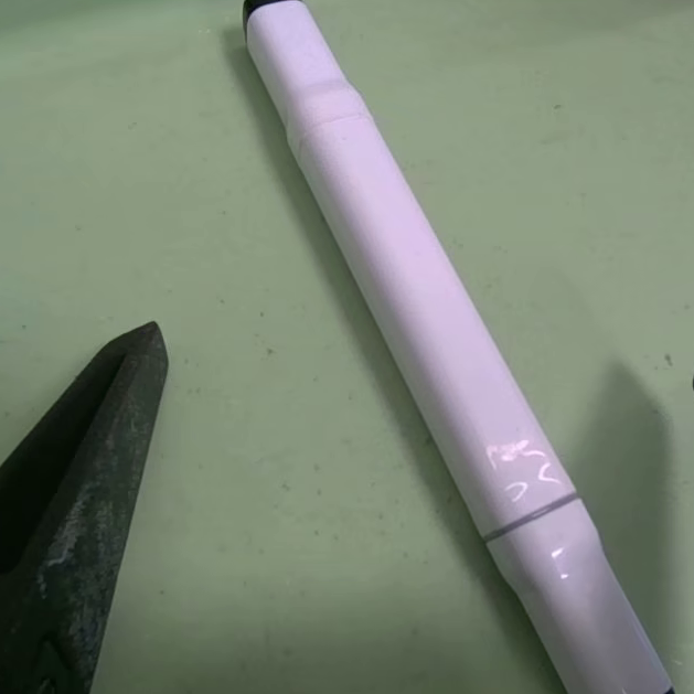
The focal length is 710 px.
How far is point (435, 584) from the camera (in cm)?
11.6
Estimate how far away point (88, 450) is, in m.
0.09
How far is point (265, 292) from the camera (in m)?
0.13
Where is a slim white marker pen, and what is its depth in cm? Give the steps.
Pixel: (431, 322)
Edges: (408, 391), (495, 345)
Apparent span = √((495 - 408)² + (391 - 345)²) = 98 px
Actual span ≈ 1.6 cm
Distance from the camera = focal length × actual span / apparent span = 710 × 1.6 / 98 = 11.6 cm
